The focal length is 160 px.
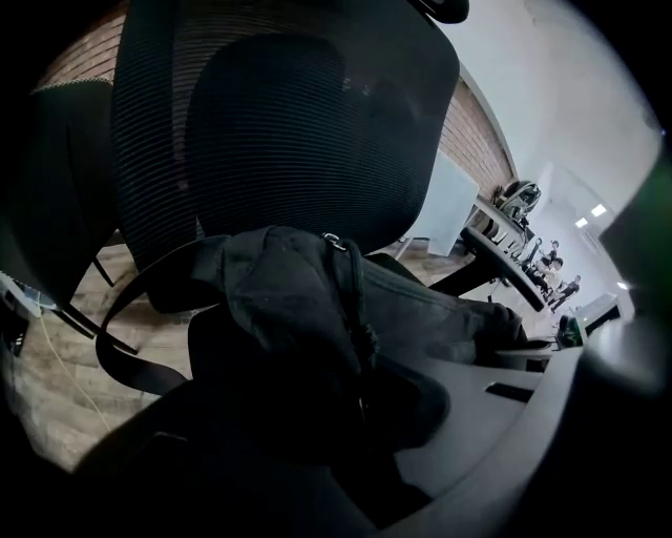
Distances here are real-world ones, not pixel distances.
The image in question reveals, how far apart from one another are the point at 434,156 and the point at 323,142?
241mm

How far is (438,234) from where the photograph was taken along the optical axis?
59.1 cm

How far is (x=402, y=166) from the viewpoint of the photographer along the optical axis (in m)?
0.215

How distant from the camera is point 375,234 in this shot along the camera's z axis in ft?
0.965

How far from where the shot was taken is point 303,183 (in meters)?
0.156

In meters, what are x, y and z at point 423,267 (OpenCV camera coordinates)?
(0.759, 0.005, 1.285)

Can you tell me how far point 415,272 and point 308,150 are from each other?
1254 millimetres

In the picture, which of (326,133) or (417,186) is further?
(417,186)

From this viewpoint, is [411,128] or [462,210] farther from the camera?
[462,210]

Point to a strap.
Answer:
[141, 373]

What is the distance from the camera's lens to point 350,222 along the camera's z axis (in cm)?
23.3

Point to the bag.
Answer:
[306,306]

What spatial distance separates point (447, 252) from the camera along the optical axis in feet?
2.084

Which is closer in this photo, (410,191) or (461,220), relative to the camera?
(410,191)

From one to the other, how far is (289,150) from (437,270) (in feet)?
5.076

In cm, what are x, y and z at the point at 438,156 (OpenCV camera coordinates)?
(26.0, -28.4, 31.5)

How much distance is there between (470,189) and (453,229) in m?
0.176

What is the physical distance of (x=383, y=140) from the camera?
17.2cm

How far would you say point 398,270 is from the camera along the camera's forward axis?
1.203ft
